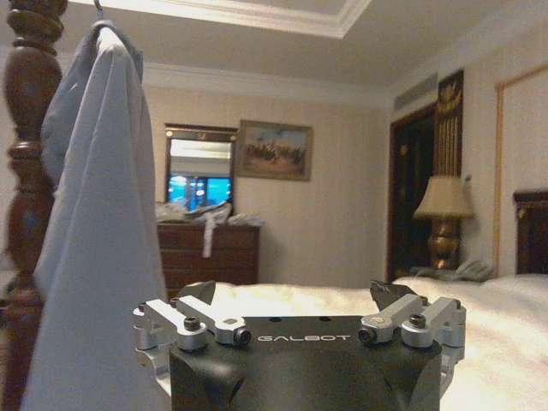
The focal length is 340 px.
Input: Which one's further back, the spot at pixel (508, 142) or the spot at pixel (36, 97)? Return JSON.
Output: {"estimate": "spot at pixel (508, 142)"}
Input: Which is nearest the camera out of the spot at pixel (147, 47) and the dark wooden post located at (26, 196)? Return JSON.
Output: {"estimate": "dark wooden post located at (26, 196)"}
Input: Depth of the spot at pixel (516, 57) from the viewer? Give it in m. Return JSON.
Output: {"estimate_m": 2.3}
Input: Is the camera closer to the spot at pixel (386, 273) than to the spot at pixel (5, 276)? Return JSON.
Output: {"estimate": false}
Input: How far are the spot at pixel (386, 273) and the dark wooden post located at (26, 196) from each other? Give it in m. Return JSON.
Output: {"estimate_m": 3.9}
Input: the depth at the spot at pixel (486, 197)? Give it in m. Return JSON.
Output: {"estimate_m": 2.6}
